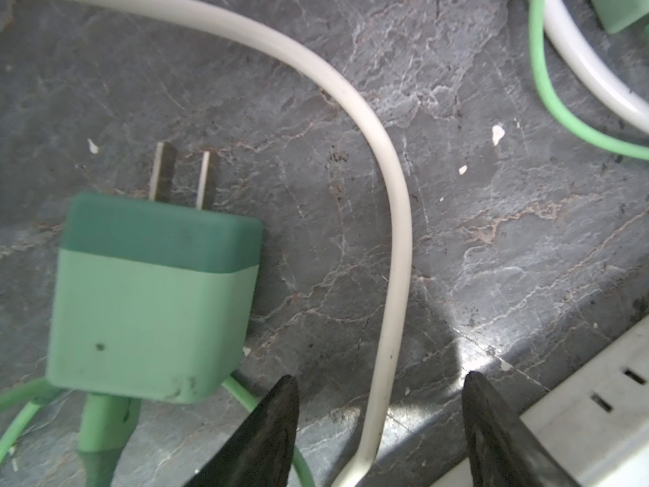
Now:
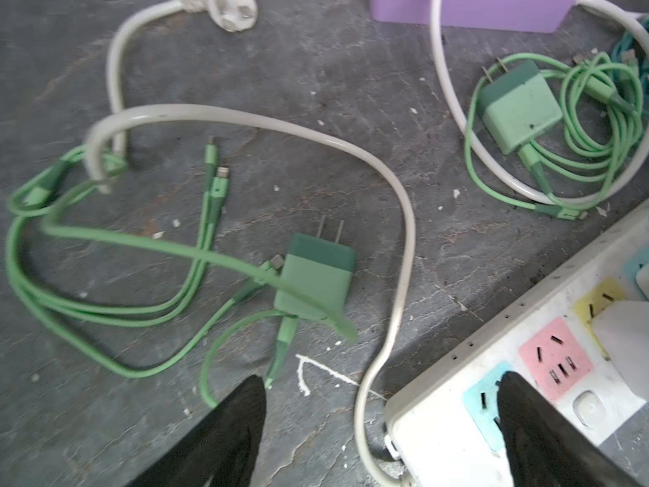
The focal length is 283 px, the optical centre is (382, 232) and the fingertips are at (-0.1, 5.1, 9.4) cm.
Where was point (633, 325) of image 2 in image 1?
out of view
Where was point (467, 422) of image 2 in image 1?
out of view
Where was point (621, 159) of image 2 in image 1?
out of view
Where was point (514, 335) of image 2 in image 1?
[635, 471]
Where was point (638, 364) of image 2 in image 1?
out of view
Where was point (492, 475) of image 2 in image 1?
out of view
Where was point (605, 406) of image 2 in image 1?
out of view
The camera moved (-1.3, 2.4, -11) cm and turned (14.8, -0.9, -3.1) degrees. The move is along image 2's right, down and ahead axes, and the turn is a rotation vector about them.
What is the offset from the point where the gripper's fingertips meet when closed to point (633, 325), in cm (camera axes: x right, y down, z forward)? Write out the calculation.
In image 1: out of view, so can't triangulate
Depth by eye ~ 14.6 cm
Right of the camera ~ 13.0 cm
Down from the camera ~ 4.5 cm
From the fingertips = (right, down, depth) - fingertips = (13.0, 4.5, 14.6) - (-0.1, 5.1, 9.4) = (13.1, -0.6, 5.2) cm
Between the fingers? no
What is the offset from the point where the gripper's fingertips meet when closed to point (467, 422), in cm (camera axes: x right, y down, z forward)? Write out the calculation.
In image 1: out of view, so can't triangulate
Depth by eye ~ 15.9 cm
Right of the camera ~ 4.8 cm
Down from the camera ~ 10.0 cm
From the fingertips = (right, down, depth) - fingertips = (4.8, 10.0, 15.9) - (-0.1, 5.1, 9.4) = (4.9, 4.9, 6.5) cm
Between the fingers? no
